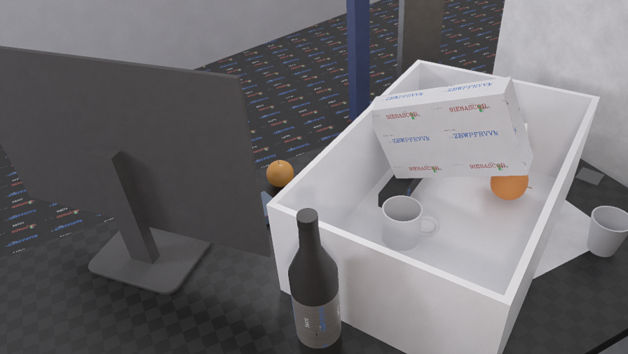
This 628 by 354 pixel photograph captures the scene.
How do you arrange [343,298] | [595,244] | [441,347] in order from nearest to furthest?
[441,347] → [343,298] → [595,244]

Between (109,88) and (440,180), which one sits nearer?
(109,88)

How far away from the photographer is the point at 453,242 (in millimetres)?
1031

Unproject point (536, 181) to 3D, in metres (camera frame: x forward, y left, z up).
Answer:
(1.162, -0.516, -0.011)

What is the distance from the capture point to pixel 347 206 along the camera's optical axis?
1.089m

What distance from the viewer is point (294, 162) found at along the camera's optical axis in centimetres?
128.9

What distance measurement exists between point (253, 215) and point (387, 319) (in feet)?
0.925

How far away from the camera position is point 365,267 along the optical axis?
77.6cm

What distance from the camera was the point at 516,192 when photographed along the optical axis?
42.18 inches

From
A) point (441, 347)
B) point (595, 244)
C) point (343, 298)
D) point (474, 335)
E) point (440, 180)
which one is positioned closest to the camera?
point (474, 335)

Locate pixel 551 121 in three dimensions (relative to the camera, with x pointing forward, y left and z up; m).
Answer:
(1.097, -0.521, 0.120)

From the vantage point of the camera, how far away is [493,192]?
1.110m

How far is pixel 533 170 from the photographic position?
119.0 cm

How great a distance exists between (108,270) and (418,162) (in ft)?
2.246

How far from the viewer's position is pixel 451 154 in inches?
40.14

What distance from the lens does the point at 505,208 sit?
43.30 inches

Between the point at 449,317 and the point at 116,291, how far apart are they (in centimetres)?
64.7

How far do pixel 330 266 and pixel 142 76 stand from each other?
0.399m

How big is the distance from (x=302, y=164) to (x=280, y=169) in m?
0.117

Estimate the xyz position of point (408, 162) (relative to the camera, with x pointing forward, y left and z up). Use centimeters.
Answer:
(109.3, -20.6, 3.1)

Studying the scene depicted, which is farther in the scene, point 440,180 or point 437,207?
point 440,180

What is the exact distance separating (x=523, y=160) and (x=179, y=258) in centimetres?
71.1

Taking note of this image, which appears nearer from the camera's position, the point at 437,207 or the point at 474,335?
the point at 474,335
